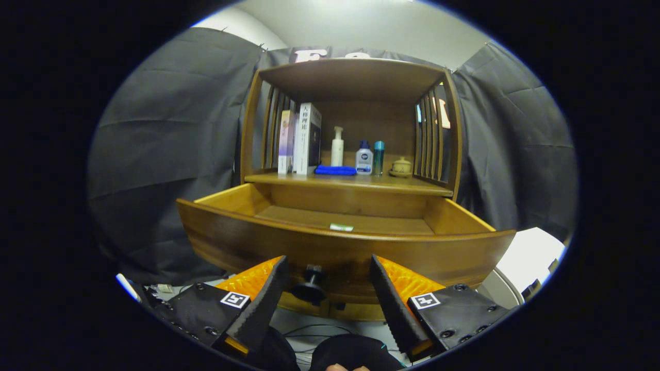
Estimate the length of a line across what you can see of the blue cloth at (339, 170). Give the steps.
Actual size ≈ 13.2 cm
Opposite edges: (315, 169), (357, 171)
Apparent size = √((357 − 315)² + (171 − 169)²) = 42 px
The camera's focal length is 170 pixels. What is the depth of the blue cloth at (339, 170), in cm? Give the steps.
Distance from the camera = focal length × actual size / apparent size = 170 × 13.2 / 42 = 53.4 cm
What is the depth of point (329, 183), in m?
0.370
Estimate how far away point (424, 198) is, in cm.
41.0
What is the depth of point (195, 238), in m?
0.193
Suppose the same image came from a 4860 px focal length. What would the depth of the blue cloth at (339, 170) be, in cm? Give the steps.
Distance from the camera = focal length × actual size / apparent size = 4860 × 13.2 / 42 = 1527.4 cm
